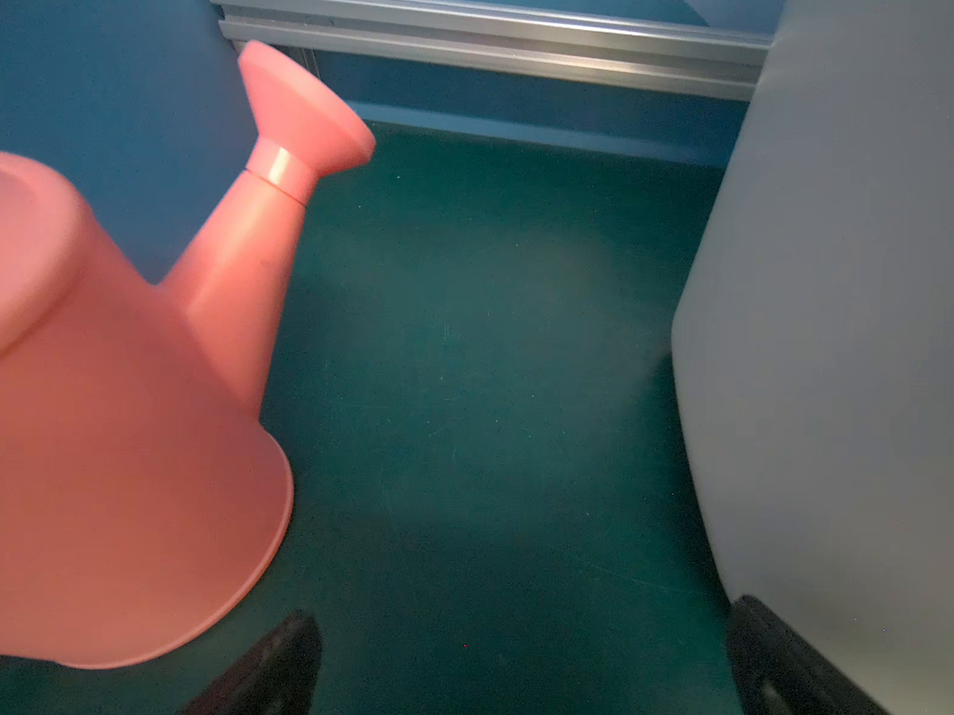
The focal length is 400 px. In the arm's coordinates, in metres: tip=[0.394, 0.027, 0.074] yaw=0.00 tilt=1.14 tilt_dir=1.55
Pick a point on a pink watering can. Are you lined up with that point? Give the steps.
Pink watering can: pixel (104, 400)
Spot straight below the gripper: (503, 664)
Gap right in the image ≈ -0.088 m
Gap up in the image ≈ 0.034 m
Image right, in the arm's axes = (cos(yaw), sin(yaw)) = (cos(0.00), sin(0.00)) = (1.000, 0.000)
Image up, in the arm's axes = (-sin(yaw), cos(yaw)) = (0.000, 1.000)
Move = gap right * image right + gap up * image up = -0.088 * (1.000, 0.000) + 0.034 * (0.000, 1.000) = (-0.088, 0.034) m
Target = tip + move = (0.394, 0.027) + (-0.088, 0.034) = (0.306, 0.061) m
Distance to move = sqrt((-0.088)^2 + 0.034^2) = 0.094 m
Lined up (within 0.02 m)? 0.094 >= 0.02, so no
